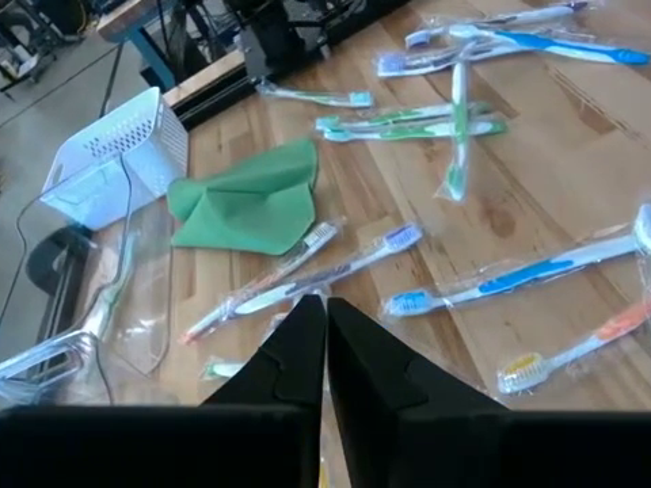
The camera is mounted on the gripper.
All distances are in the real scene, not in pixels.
From point (185, 212) to point (23, 91) it is 564.5 centimetres.
The z-distance from the camera to point (91, 79) is 400.5 centimetres.
Relative to the camera, point (229, 247) sits at a depth of 45.4 centimetres.
The estimated depth of point (392, 308) from the camera is 33.2 centimetres.
The distance between the camera and point (185, 212) comes out to 51.5 centimetres.
The Euclidean distance from point (137, 292) to point (392, 308) measures 31.0 centimetres.
